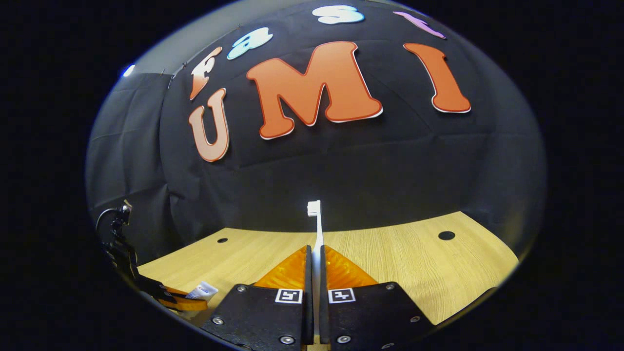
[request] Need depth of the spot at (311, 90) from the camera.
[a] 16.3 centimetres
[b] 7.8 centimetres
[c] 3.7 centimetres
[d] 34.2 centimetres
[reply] [d]
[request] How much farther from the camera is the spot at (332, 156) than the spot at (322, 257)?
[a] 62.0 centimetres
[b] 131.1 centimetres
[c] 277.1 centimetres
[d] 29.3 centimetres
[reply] [d]
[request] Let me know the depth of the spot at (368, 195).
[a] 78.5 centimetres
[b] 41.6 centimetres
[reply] [b]
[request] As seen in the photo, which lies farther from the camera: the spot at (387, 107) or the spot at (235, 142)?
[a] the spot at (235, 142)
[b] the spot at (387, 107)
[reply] [a]
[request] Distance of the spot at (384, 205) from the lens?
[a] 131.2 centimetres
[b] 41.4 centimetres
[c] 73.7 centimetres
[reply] [b]
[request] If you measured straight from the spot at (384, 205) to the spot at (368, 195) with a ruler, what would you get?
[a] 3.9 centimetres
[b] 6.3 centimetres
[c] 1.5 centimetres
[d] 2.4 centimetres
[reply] [b]
